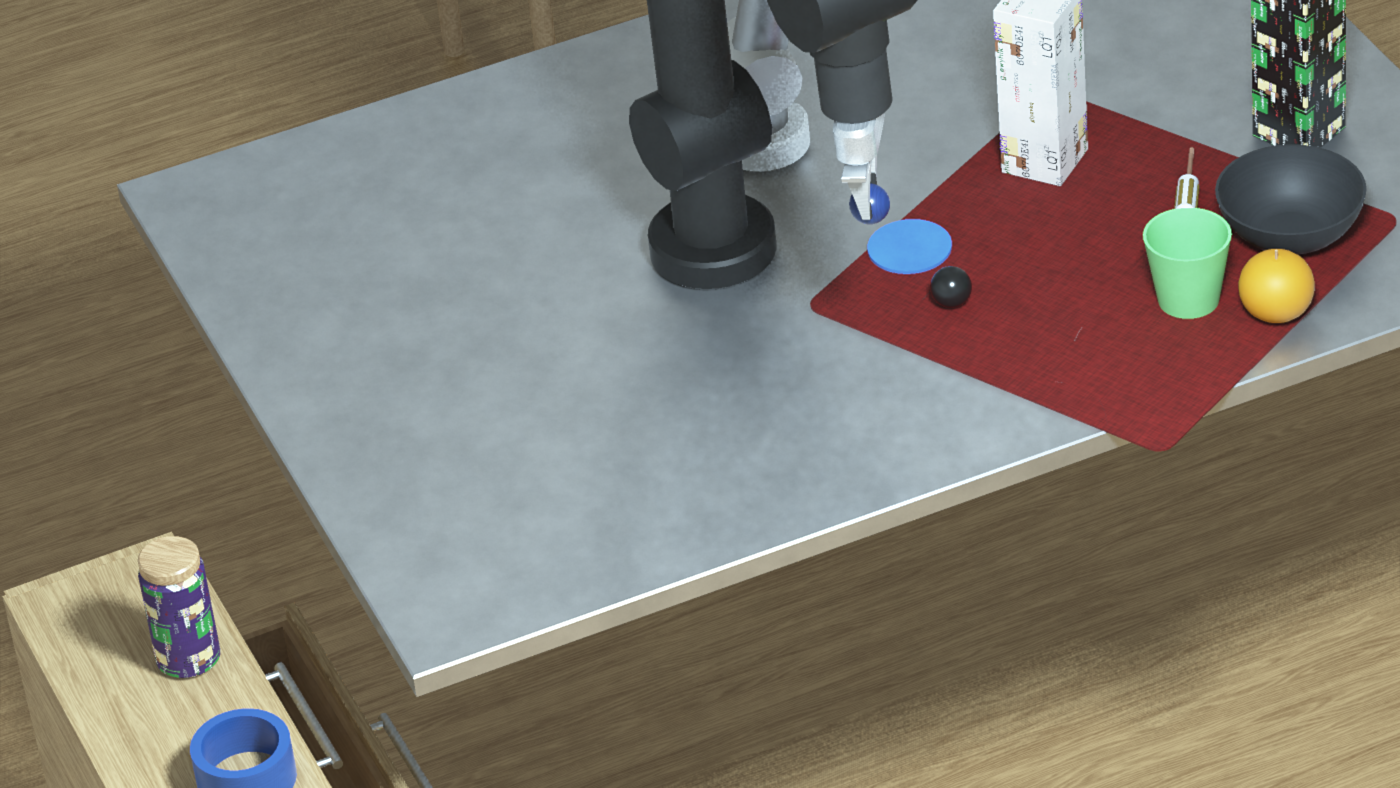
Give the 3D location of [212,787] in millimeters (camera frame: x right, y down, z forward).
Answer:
(-467, 377, 4612)

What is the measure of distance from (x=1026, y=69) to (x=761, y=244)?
330 mm

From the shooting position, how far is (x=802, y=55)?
17.385 feet

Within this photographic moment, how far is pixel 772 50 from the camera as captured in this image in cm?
506.5

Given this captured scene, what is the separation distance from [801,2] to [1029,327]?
22.05 inches

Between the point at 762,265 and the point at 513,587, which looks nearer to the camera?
the point at 513,587

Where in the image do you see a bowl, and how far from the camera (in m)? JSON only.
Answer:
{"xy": [1291, 197], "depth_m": 5.007}

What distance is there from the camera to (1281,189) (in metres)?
5.008

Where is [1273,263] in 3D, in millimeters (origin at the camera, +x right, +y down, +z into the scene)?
(575, -131, 4828)

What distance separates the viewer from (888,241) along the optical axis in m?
5.016

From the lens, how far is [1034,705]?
551.0 centimetres

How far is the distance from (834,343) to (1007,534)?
89.8cm

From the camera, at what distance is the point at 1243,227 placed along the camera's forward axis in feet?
16.089

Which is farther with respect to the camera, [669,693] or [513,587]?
[669,693]

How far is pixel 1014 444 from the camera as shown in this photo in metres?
4.756

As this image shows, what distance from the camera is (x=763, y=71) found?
16.611ft

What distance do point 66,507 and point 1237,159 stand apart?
1679mm

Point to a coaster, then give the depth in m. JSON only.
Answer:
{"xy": [909, 246], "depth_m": 5.007}

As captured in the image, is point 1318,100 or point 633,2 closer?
point 1318,100
